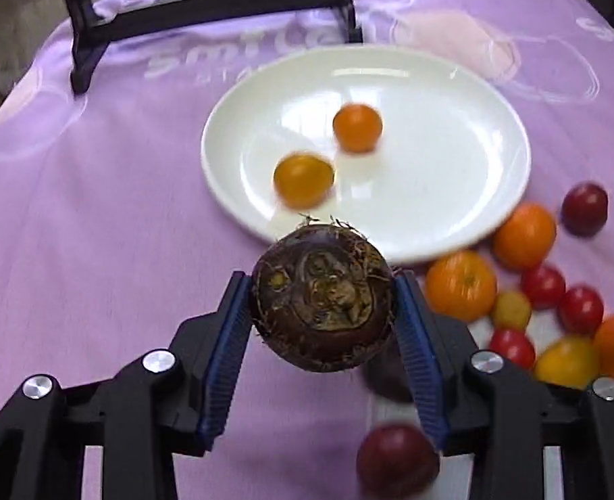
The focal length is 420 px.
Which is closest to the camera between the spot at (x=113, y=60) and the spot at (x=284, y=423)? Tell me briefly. Closer: the spot at (x=284, y=423)
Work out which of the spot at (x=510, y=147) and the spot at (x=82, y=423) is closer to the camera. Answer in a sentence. The spot at (x=82, y=423) is the nearer one.
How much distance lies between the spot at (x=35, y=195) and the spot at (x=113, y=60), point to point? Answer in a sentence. The distance is about 250 millimeters.
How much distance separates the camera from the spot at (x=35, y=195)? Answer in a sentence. That's 315 millimeters.
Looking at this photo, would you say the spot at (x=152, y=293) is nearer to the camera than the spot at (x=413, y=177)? yep
